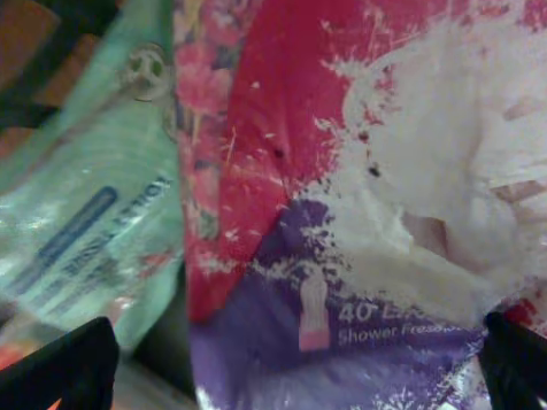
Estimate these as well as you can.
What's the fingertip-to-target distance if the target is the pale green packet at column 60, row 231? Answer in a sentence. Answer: The distance from the fingertips to the pale green packet at column 60, row 231 is 7.0 cm.
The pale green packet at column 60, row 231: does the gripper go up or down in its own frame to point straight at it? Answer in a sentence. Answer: For pointing at the pale green packet at column 60, row 231, the required vertical shift in the end effector's frame is up.
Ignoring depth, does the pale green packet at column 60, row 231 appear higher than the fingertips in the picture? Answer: Yes.
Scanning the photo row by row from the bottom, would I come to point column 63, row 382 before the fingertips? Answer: Yes.
